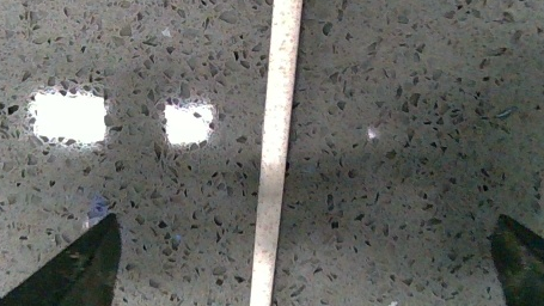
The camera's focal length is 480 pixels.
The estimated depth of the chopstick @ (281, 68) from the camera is 120 mm.
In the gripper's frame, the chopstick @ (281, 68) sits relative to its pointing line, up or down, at 21 mm up.
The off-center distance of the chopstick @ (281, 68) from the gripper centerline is 2 mm left.
